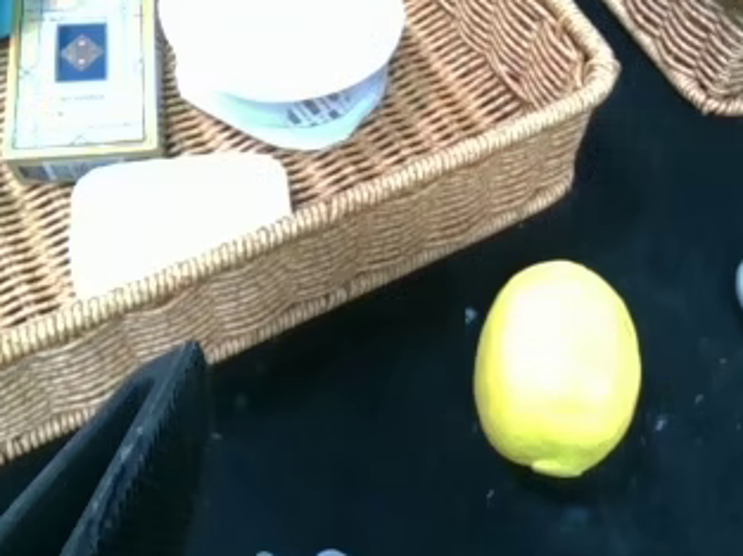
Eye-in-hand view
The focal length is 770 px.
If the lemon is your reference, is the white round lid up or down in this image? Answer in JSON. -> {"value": "up"}
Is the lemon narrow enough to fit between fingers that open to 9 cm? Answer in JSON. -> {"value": true}
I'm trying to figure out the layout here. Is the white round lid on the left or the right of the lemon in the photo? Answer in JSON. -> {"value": "left"}
